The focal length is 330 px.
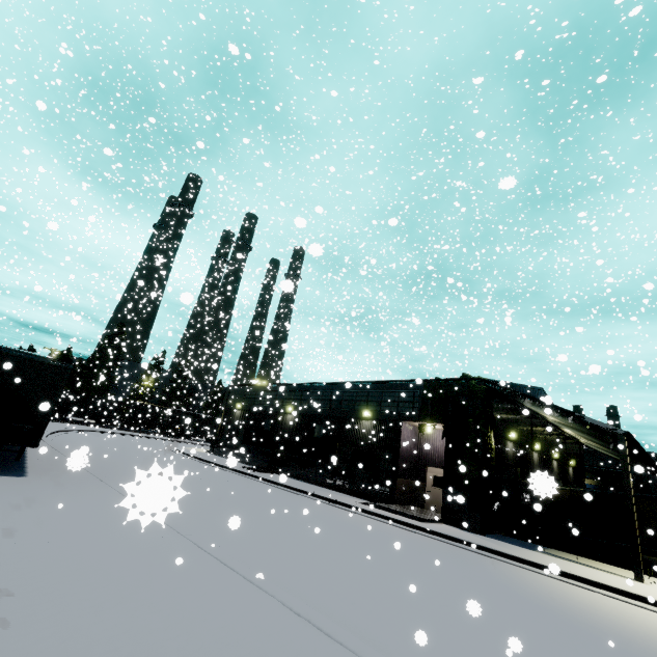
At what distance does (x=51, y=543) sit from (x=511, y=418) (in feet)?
75.7

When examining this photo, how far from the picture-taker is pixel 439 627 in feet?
20.2

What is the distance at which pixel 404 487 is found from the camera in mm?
20854

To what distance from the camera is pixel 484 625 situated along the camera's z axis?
6.63 metres

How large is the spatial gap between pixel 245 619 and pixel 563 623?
7.64 metres

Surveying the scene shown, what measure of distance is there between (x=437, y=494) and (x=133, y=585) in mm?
19471

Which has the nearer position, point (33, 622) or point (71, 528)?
point (33, 622)

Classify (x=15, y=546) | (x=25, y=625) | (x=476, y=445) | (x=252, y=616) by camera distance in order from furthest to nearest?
1. (x=476, y=445)
2. (x=15, y=546)
3. (x=252, y=616)
4. (x=25, y=625)

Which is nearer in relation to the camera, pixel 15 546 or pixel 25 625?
pixel 25 625

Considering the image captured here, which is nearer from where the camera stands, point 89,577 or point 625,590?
point 89,577

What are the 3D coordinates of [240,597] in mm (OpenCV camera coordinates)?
(-1417, 4370, 5292)

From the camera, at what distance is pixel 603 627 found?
25.5ft

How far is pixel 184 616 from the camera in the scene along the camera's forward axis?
446cm

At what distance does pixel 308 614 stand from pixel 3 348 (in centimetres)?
1220

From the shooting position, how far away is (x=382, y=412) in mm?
23099

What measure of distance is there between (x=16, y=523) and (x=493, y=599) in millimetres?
10908

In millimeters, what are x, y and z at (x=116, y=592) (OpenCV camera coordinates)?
(-3052, 3844, 4745)

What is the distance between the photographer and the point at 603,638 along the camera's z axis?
23.3ft

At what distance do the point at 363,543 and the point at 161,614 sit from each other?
8.64 meters

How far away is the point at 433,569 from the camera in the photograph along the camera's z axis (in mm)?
9873

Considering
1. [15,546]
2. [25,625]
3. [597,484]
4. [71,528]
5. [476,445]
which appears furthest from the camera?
[597,484]

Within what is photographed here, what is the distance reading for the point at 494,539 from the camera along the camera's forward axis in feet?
51.5

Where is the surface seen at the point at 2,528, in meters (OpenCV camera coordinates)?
(-6.16, 3.84, 6.23)
